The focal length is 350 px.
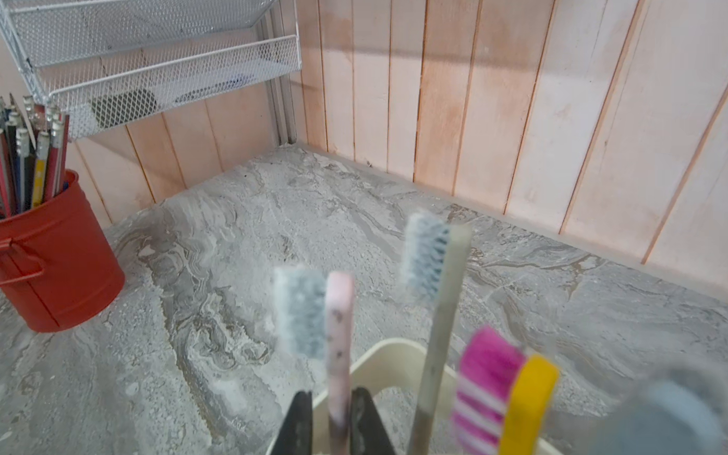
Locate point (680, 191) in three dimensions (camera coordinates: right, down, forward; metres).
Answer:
(0.290, -0.032, 0.349)

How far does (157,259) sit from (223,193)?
0.480 feet

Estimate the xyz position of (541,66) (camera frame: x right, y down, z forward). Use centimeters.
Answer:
(18.6, -16.0, 38.2)

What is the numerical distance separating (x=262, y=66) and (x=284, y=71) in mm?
42

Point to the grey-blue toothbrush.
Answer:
[640, 444]

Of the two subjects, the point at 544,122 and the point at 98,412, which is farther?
the point at 544,122

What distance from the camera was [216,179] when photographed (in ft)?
1.806

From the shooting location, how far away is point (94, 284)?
1.063ft

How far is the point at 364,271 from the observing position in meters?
0.370

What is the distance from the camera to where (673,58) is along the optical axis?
1.039 feet

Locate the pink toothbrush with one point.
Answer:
(338, 336)

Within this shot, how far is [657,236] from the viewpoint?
37.5 centimetres

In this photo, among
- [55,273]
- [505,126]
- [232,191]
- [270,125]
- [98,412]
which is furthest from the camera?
[270,125]

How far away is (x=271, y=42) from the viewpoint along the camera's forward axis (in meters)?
0.486

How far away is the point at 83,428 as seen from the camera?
247 mm

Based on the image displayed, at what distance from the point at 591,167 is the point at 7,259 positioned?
0.554 meters

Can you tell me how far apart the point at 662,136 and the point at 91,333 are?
558mm

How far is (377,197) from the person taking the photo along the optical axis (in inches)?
19.00

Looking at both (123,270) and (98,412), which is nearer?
(98,412)
